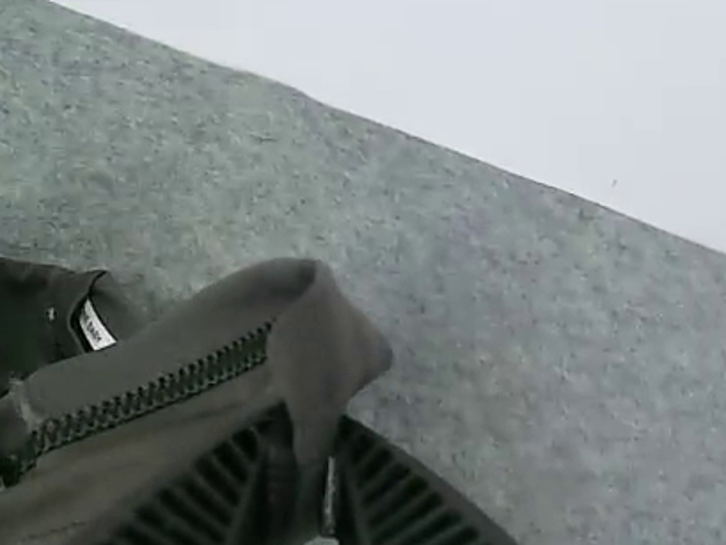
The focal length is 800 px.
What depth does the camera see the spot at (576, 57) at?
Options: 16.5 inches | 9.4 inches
16.5 inches
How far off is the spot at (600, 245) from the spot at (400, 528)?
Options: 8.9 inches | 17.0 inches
17.0 inches
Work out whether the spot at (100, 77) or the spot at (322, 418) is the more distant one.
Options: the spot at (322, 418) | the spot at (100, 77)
the spot at (100, 77)
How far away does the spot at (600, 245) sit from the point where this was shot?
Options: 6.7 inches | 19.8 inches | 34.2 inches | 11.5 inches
19.8 inches
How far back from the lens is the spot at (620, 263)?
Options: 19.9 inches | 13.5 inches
19.9 inches
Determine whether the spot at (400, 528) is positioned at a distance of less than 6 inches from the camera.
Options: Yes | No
Yes
